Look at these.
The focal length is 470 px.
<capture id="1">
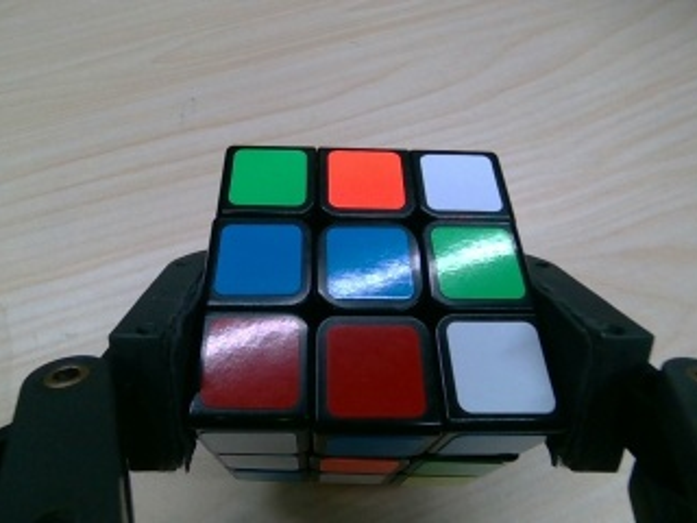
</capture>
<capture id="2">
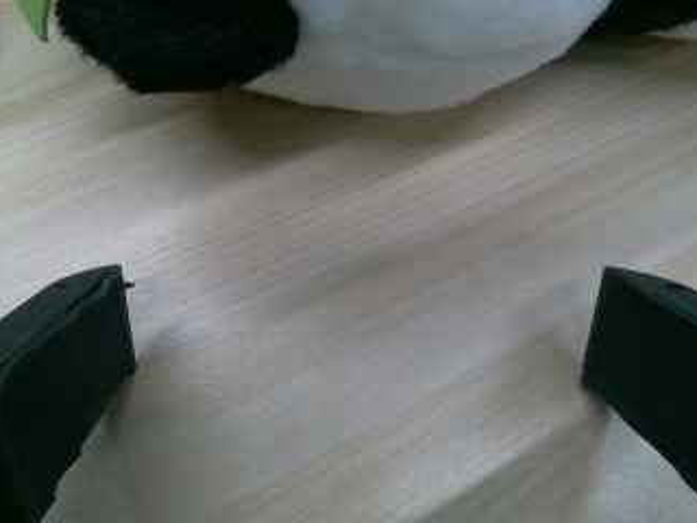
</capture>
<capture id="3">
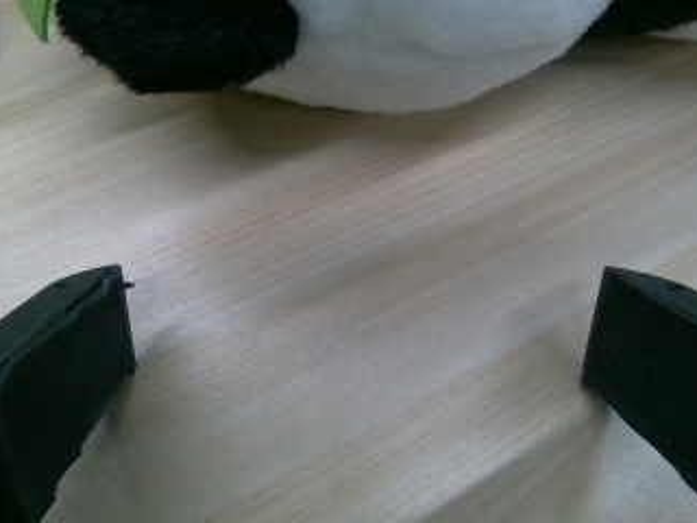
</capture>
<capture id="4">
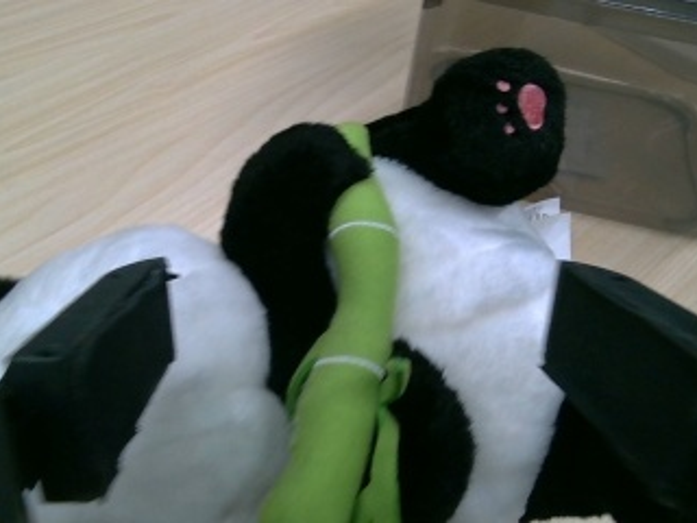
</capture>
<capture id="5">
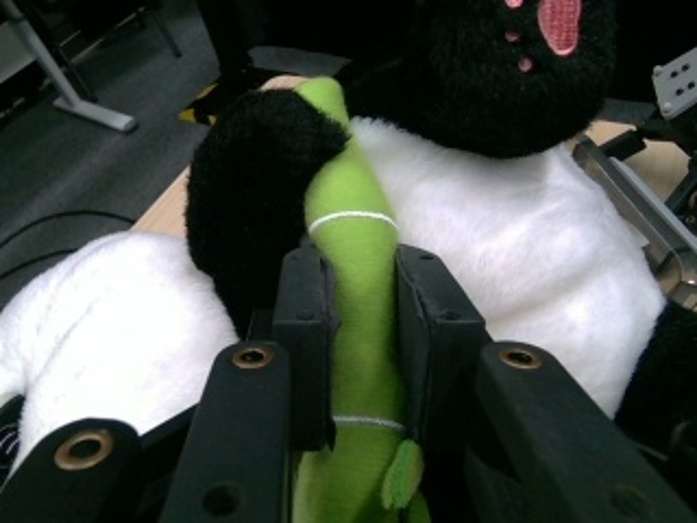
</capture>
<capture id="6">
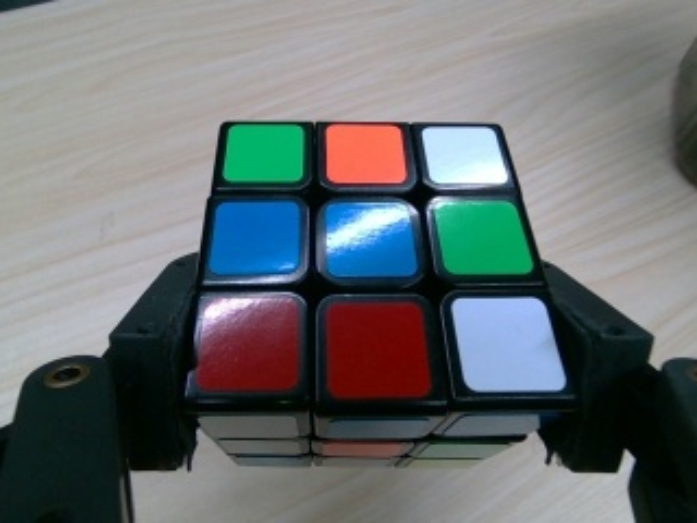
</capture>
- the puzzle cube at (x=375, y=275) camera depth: 7.7 centimeters
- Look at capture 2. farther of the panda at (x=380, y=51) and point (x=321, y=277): point (x=321, y=277)
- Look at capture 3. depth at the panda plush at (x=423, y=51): 8.3 centimeters
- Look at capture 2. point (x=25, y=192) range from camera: 11.1 centimeters
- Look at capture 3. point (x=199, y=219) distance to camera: 11.0 centimeters
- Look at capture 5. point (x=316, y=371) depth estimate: 7.8 centimeters
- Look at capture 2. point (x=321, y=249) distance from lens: 10.9 centimeters
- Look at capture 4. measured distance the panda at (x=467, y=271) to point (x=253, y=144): 18.9 centimeters
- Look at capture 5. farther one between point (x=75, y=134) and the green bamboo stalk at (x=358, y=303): point (x=75, y=134)
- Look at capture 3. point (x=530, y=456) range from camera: 9.2 centimeters
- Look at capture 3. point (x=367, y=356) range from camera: 9.9 centimeters
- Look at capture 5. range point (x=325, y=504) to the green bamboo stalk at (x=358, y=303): 4.1 centimeters
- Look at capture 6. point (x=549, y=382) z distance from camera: 6.9 centimeters
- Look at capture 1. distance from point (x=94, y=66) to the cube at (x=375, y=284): 20.9 centimeters
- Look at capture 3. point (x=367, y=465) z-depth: 8.9 centimeters
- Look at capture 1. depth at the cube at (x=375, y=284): 7.6 centimeters
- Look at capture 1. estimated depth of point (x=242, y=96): 20.5 centimeters
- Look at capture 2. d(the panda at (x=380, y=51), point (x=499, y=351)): 6.4 centimeters
